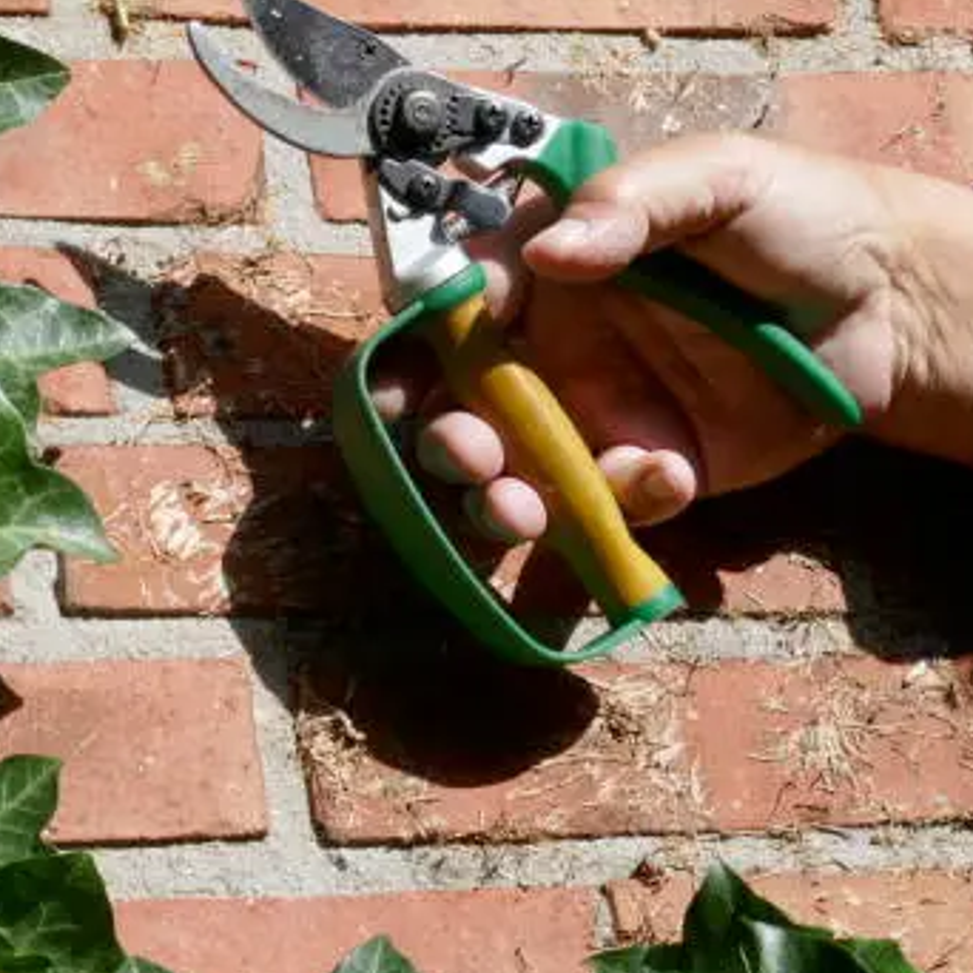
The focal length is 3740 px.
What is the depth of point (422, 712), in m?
1.045
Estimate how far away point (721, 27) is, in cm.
114.9
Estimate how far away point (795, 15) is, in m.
1.157
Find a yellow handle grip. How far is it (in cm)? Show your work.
Position in the image: (547, 459)
Opposite edges: (450, 308), (644, 604)
Apparent span = √((644 - 450)² + (604 - 308)²) = 354 px
Physical span ≈ 9.9 cm
Distance = focal length × physical span / apparent span = 3740 × 9.9 / 354 = 104.6 cm
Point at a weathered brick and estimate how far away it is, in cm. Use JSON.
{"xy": [655, 746], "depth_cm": 106.1}
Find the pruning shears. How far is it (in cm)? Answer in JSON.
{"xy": [456, 300], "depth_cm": 104.8}
